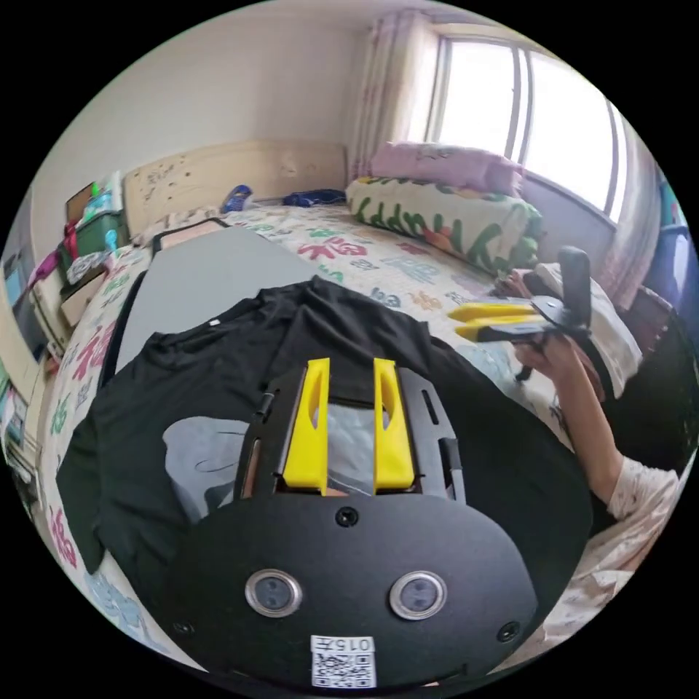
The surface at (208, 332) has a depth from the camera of 32.7 centimeters.
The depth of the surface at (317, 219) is 107.4 centimeters.
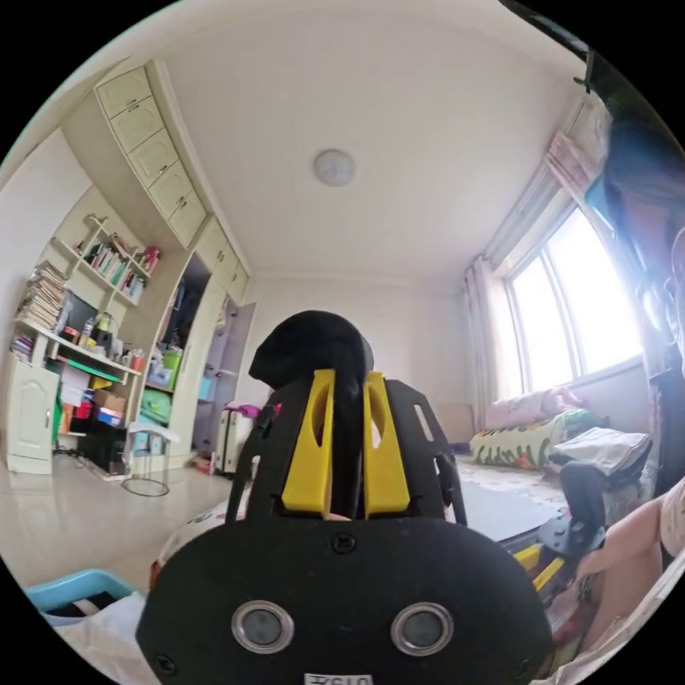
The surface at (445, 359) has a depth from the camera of 329.4 centimeters.
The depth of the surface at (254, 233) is 315.4 centimeters.
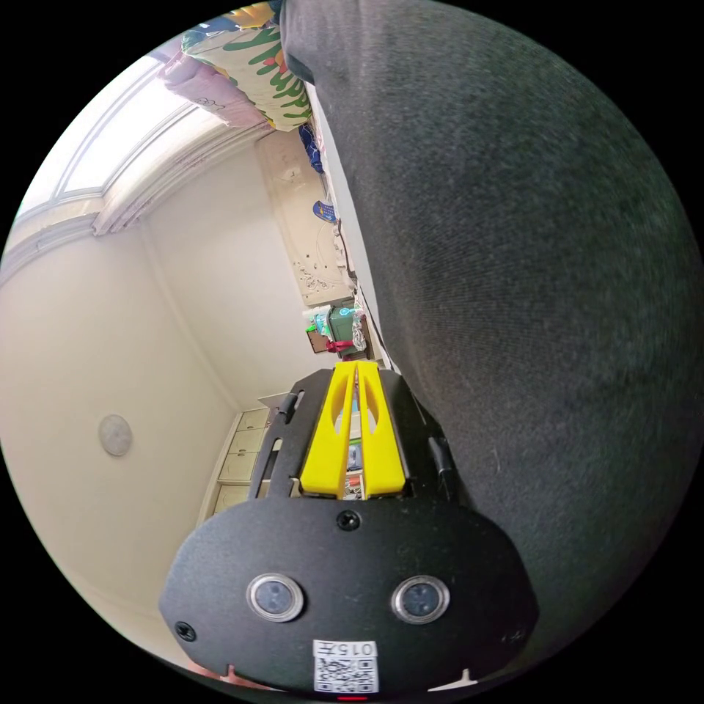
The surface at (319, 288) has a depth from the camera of 252.0 centimeters.
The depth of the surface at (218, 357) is 299.6 centimeters.
